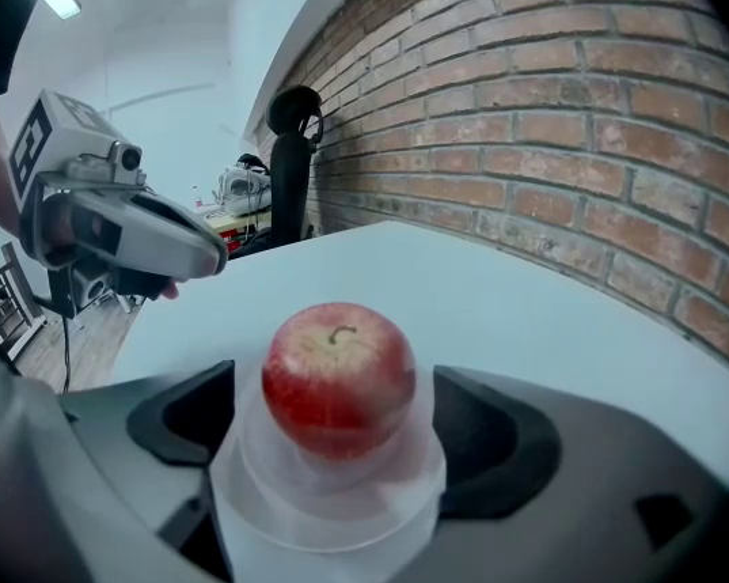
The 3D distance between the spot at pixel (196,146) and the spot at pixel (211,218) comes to 126 cm.
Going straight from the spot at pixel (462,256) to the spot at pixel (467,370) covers 24 cm.
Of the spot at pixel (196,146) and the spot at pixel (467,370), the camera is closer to the spot at pixel (467,370).
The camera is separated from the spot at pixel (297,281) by 30 cm.
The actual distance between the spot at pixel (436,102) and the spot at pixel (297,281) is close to 45 cm.
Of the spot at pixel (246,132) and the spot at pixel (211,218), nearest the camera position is the spot at pixel (211,218).
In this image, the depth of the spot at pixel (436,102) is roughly 31 cm.
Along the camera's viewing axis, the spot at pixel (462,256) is 35 cm out.
